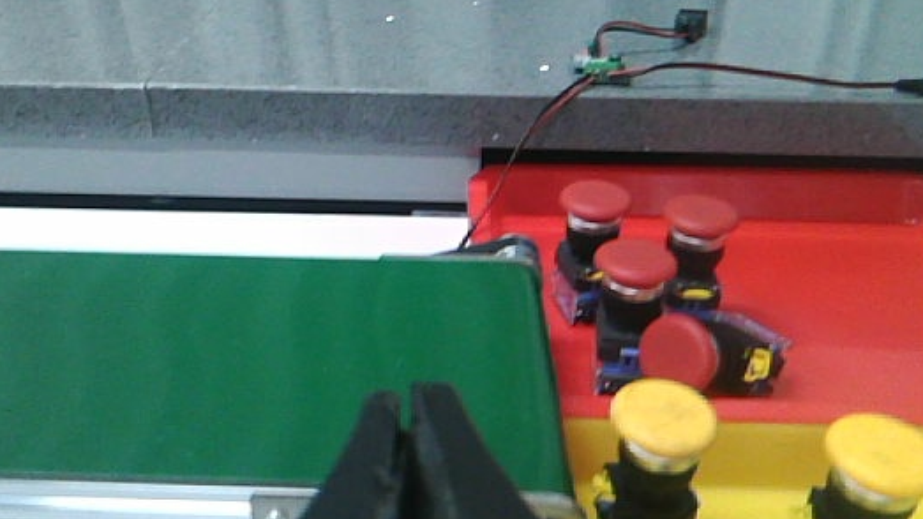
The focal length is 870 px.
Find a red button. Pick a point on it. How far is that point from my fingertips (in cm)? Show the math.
Where the fingertips would meet: at (422, 458), depth ~ 11.7 cm
Red button: at (678, 346), depth ~ 39.9 cm
Ahead = object depth - fingertip depth = 39.9 - 11.7 = 28.2 cm
Right of the fingertips ~ 12.4 cm
Down from the fingertips ~ 2.6 cm
Total distance = sqrt(ahead**2 + right**2 + down**2) = sqrt(28.2**2 + 12.4**2 + 2.6**2) = 30.9 cm
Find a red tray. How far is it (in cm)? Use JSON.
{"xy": [851, 262], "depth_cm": 55.5}
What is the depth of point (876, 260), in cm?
55.8
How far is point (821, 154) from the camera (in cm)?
56.4
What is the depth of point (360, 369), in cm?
35.5
